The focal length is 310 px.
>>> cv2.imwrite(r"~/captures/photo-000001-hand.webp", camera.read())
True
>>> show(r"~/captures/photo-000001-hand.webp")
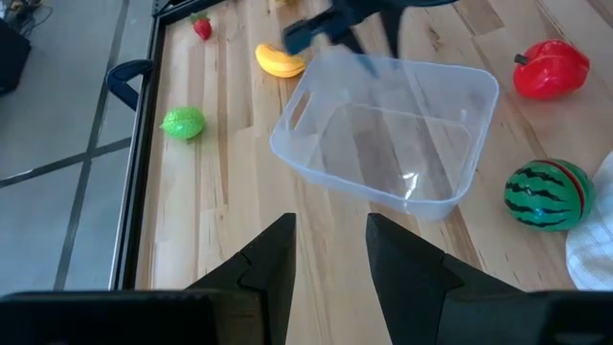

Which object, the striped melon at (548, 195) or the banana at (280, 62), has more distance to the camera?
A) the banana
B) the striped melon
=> A
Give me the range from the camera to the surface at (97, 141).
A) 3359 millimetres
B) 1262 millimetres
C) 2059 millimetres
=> C
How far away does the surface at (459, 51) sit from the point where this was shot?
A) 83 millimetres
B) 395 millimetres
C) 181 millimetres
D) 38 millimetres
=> B
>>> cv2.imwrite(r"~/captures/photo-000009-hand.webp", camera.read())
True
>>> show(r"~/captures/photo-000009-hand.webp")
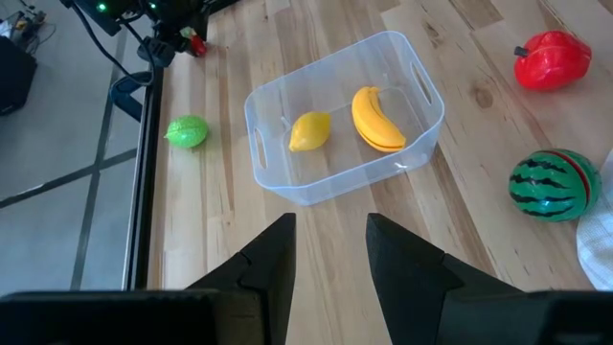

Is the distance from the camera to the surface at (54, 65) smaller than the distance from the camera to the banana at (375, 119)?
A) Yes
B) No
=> B
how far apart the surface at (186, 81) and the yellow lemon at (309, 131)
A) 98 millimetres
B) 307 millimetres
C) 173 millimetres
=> B
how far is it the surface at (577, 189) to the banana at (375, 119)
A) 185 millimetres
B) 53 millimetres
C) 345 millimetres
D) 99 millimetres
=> A
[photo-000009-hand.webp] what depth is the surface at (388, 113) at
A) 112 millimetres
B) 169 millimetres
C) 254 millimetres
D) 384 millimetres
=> D
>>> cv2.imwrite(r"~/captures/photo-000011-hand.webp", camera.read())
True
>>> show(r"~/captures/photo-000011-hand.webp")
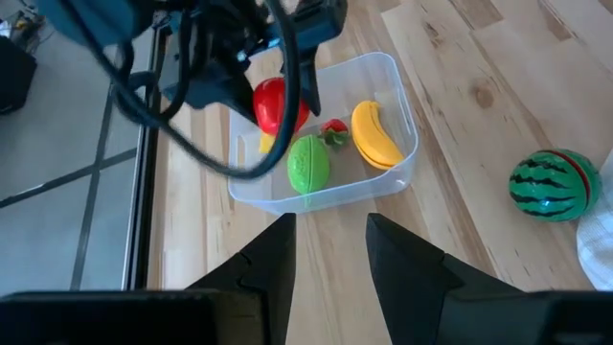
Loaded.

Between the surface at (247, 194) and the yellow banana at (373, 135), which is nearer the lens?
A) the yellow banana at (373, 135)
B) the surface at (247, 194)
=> A
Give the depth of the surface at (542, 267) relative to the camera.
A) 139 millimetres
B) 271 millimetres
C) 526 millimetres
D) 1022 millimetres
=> B
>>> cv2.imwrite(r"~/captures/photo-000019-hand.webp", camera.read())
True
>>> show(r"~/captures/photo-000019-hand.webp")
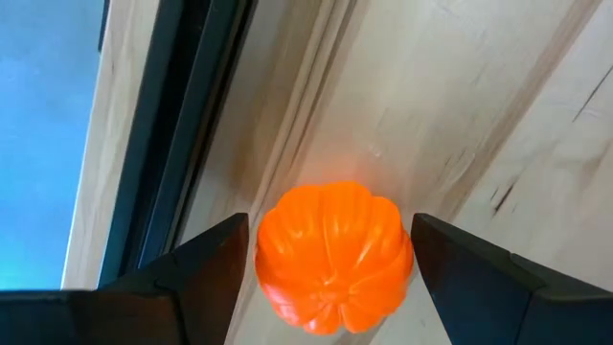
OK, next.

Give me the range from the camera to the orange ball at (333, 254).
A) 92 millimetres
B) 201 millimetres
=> A
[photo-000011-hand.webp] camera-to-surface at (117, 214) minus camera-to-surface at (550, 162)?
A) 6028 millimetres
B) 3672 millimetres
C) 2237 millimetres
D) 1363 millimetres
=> D
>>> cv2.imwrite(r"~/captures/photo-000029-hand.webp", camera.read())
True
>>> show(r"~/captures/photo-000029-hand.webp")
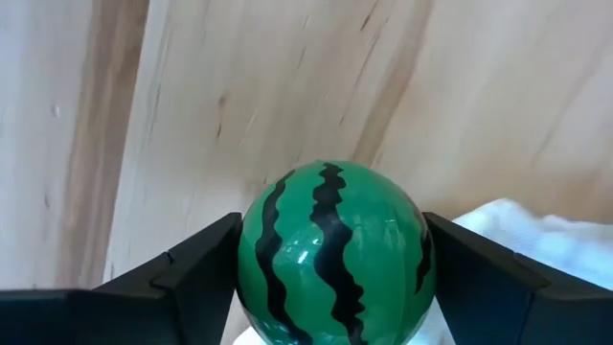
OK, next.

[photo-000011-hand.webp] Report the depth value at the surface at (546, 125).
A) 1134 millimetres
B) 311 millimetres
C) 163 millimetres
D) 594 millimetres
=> B
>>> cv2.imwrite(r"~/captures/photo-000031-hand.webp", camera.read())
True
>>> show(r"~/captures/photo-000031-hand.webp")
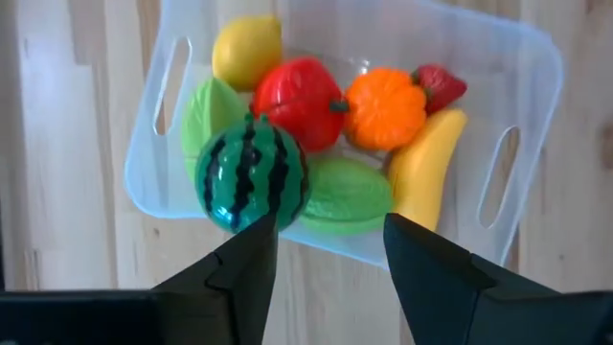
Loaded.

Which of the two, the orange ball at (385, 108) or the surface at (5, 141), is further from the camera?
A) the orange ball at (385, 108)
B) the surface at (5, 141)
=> B
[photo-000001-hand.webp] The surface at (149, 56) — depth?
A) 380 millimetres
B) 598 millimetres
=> B
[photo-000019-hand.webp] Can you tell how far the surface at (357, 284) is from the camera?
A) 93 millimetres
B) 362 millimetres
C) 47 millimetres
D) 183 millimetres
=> A
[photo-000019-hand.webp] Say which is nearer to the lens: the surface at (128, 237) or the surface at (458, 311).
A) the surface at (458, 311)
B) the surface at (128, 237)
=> A
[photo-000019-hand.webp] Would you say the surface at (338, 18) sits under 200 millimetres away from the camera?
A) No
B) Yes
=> B
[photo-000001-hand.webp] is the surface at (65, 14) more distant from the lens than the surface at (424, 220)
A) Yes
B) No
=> A
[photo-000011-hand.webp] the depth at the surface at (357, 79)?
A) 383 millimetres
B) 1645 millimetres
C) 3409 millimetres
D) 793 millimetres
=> A
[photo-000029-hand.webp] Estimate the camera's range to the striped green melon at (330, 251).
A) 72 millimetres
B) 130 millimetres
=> A
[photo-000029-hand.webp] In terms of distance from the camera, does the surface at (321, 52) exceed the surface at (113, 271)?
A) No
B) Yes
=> A
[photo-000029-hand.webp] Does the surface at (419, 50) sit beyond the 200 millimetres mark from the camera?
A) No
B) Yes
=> A
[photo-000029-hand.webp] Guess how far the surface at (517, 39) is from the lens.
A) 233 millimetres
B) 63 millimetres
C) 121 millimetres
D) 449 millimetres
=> C
